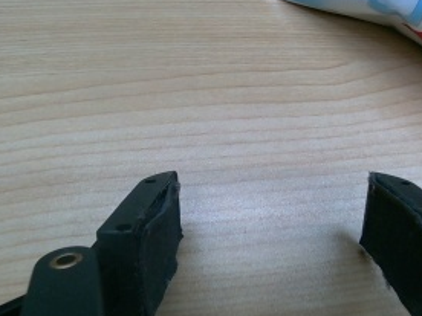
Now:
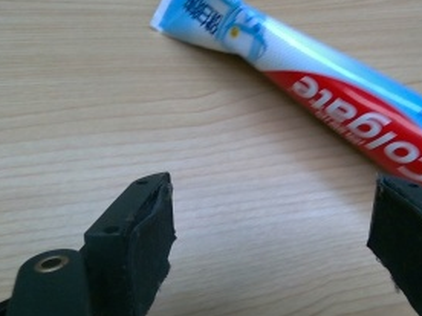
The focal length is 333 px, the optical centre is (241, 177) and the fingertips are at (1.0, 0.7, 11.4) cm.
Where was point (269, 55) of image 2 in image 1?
out of view
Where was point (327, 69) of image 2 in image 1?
out of view
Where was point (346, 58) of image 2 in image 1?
out of view
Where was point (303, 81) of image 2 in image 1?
out of view
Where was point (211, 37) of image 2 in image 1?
out of view
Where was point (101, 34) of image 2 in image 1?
out of view
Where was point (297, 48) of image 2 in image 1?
out of view
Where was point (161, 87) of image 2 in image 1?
[284, 56]
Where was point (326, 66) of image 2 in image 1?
out of view
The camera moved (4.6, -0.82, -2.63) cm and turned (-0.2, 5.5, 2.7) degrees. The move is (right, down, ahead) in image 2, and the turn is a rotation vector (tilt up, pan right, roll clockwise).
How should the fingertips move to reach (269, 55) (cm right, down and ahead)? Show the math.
Same point in image 1: out of view, so can't triangulate
Depth by eye ≈ 15.0 cm
Right of the camera = (x − centre x) × depth ÷ focal length = (269 − 241) × 15.0 ÷ 333 = 1.3 cm
Down from the camera = (y − centre y) × depth ÷ focal length = (55 − 177) × 15.0 ÷ 333 = -5.5 cm
From the fingertips = (right, down, depth) − fingertips = (1.3, -5.5, 15.0) − (1.0, 0.7, 11.4) = (0.3, -6.2, 3.6) cm
Would closing now pinch that exact spot? no
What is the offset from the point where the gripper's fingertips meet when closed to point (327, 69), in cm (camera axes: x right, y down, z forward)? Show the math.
Same point in image 1: out of view, so can't triangulate
Depth by eye ≈ 14.3 cm
Right of the camera = (x − centre x) × depth ÷ focal length = (327 − 241) × 14.3 ÷ 333 = 3.7 cm
Down from the camera = (y − centre y) × depth ÷ focal length = (69 − 177) × 14.3 ÷ 333 = -4.6 cm
From the fingertips = (right, down, depth) − fingertips = (3.7, -4.6, 14.3) − (1.0, 0.7, 11.4) = (2.7, -5.3, 2.9) cm
Would closing now pinch that exact spot? no
